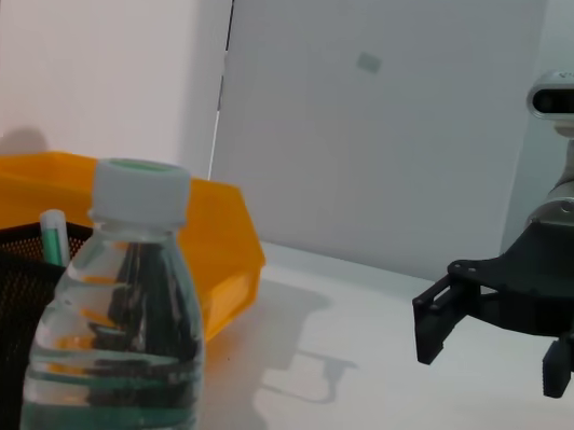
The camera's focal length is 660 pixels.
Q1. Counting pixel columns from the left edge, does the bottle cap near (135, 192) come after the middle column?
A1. No.

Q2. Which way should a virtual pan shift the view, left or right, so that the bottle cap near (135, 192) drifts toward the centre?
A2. Left.

